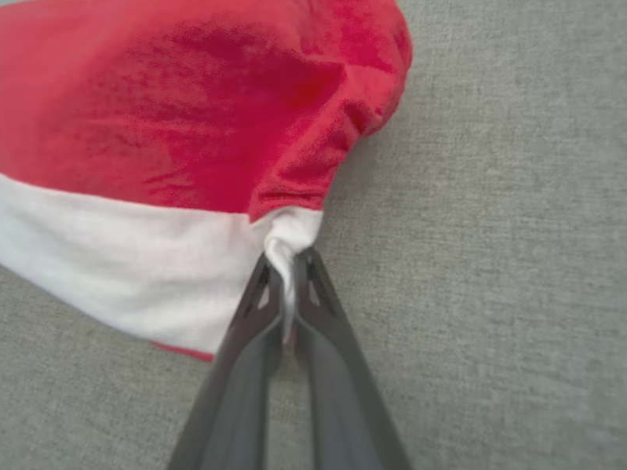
Need the farther of the spot at pixel (577,36) and the spot at pixel (582,274) from the camera.
Answer: the spot at pixel (577,36)
Need the farther of the spot at pixel (211,78) and the spot at pixel (540,162) from the camera.
Answer: the spot at pixel (540,162)
Depth estimate for the spot at pixel (494,293), please. Report lengths in millimetres.
Answer: 105 mm
